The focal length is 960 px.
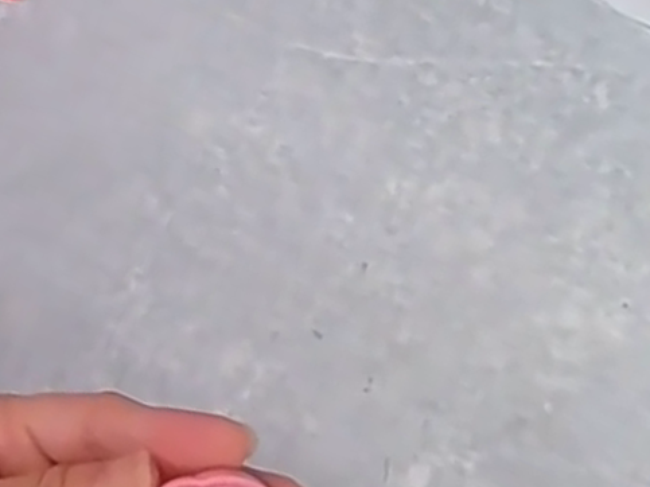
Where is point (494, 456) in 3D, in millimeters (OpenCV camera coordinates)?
(66, 85, 401)

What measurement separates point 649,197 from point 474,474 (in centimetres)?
13.9

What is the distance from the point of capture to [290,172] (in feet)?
1.34

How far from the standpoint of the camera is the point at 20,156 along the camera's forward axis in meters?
0.39

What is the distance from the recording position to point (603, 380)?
1.350ft

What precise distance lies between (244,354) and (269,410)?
0.081 ft

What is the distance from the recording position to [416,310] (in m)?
0.40

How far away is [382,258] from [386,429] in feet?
0.23

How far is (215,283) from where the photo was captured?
398 mm

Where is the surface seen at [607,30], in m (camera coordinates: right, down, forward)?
(0.122, -0.094, 0.438)

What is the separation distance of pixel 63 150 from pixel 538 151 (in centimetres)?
20.3

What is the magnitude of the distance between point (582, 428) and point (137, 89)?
229mm

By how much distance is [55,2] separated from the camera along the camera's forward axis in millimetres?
408

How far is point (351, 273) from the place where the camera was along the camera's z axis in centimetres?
40.4

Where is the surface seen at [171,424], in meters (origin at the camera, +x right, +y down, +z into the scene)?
(-0.037, 0.043, 0.228)

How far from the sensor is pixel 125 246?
394 mm

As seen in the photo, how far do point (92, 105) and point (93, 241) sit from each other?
0.191ft

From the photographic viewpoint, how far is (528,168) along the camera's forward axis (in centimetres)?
42.2
